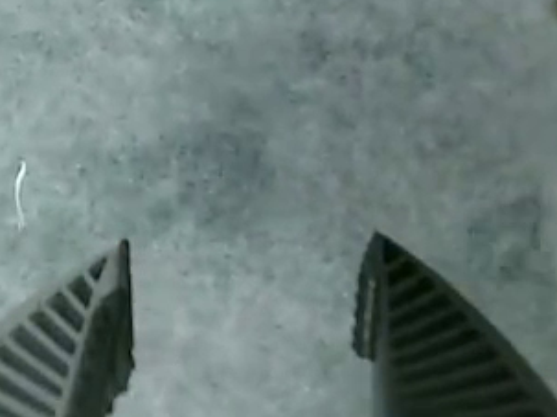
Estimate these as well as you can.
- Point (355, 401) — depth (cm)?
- Estimated at 18.4 cm.
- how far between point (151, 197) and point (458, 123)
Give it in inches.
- Somewhere around 2.5 in.
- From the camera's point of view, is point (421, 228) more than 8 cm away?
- Yes.
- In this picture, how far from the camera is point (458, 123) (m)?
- I'd say 0.173 m.
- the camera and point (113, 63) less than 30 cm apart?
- Yes.
